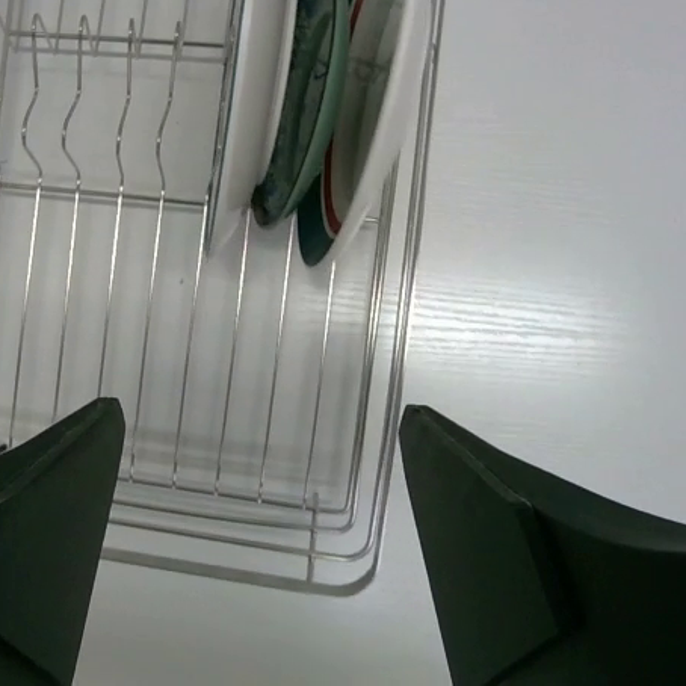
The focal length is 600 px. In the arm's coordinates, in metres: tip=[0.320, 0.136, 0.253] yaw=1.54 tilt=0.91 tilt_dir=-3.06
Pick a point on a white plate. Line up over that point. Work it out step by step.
White plate: pixel (265, 43)
Where the gripper would land: (315, 381)
Offset right in the picture ≈ -0.008 m
Offset up in the picture ≈ 0.144 m
Picture right, in the arm's axes = (cos(yaw), sin(yaw)) = (cos(1.54), sin(1.54)) = (0.031, 1.000)
Picture up, in the arm's axes = (-sin(yaw), cos(yaw)) = (-1.000, 0.031)
Move = offset right * picture right + offset up * picture up = -0.008 * (0.031, 1.000) + 0.144 * (-1.000, 0.031) = (-0.144, -0.004) m
Target = tip + move = (0.320, 0.136) + (-0.144, -0.004) = (0.176, 0.132) m
Length of the move = sqrt((-0.144)^2 + (-0.004)^2) = 0.144 m
Lined up before moving (within 0.02 m)? 0.144 >= 0.02, so no
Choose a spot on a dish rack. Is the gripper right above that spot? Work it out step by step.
Dish rack: pixel (37, 239)
Where the gripper would land: (315, 381)
Offset right in the picture ≈ -0.202 m
Offset up in the picture ≈ 0.104 m
Picture right, in the arm's axes = (cos(yaw), sin(yaw)) = (cos(1.54), sin(1.54)) = (0.031, 1.000)
Picture up, in the arm's axes = (-sin(yaw), cos(yaw)) = (-1.000, 0.031)
Move = offset right * picture right + offset up * picture up = -0.202 * (0.031, 1.000) + 0.104 * (-1.000, 0.031) = (-0.110, -0.199) m
Target = tip + move = (0.320, 0.136) + (-0.110, -0.199) = (0.210, -0.063) m
Length of the move = sqrt((-0.110)^2 + (-0.199)^2) = 0.227 m
Lined up (within 0.02 m)? 0.227 >= 0.02, so no
